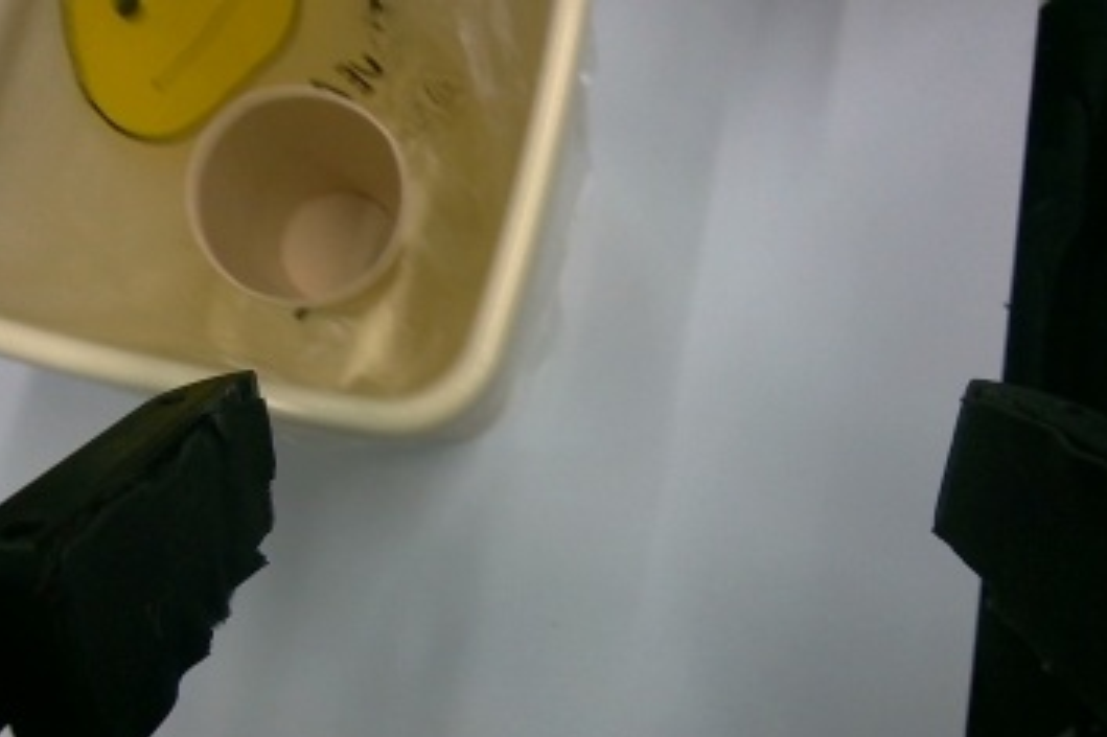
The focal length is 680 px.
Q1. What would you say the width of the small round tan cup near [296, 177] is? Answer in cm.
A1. 8.0

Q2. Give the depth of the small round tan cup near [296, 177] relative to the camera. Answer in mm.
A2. 283

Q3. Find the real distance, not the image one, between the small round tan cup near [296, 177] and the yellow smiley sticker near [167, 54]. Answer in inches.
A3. 2.5

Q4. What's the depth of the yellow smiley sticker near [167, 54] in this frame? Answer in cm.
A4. 23.1

